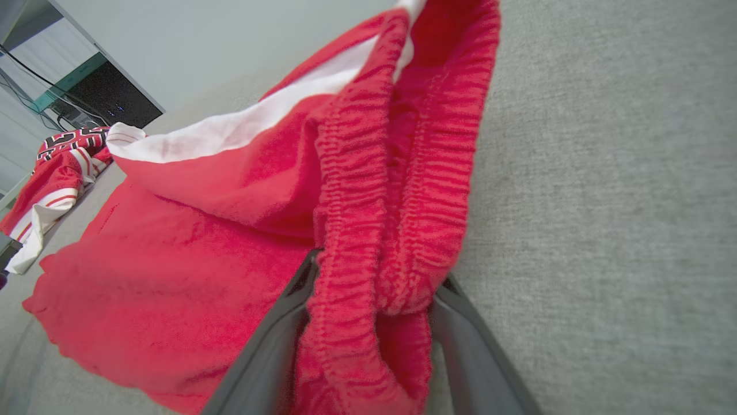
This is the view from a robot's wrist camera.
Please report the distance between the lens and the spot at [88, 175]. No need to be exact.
0.35 meters
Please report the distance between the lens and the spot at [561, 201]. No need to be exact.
0.09 meters
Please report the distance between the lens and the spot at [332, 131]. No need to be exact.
0.08 meters
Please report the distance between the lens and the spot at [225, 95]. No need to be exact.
0.33 meters
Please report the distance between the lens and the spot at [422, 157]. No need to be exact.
0.09 meters
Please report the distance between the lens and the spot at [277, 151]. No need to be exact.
0.11 meters
